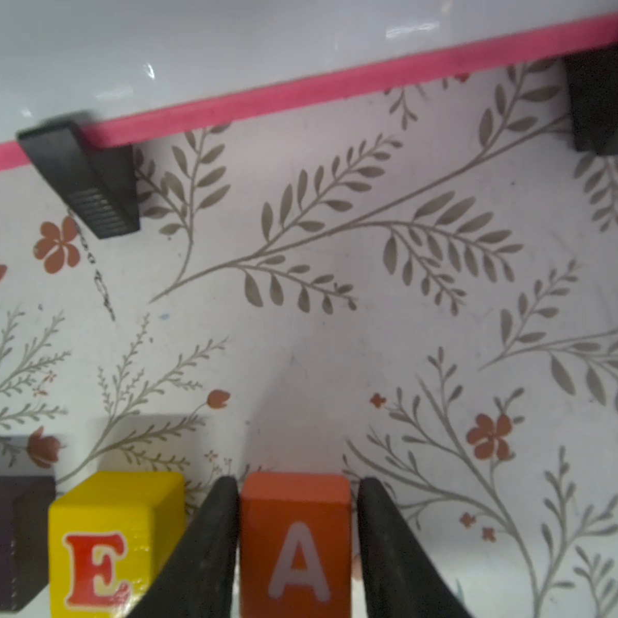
### Can you tell me whether moving the gripper 0.05 m forward would leave its fingertips short of the pink bar?
nope

### Which direction on screen, down or up, brings the block at pixel [293, 507] to the pink bar?
up

### relative to the block at pixel [293, 507], is the pink bar left or right in the picture?
right

